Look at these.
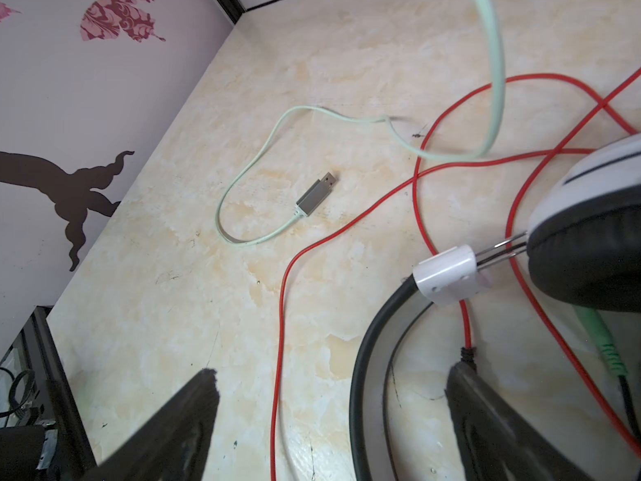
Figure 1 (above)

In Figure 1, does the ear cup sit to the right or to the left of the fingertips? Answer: right
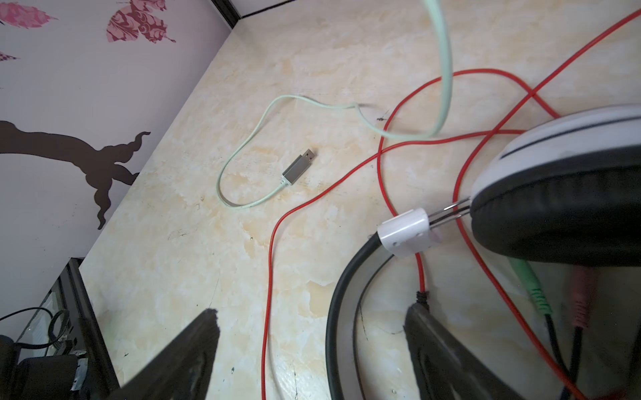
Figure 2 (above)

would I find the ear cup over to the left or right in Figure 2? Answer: right
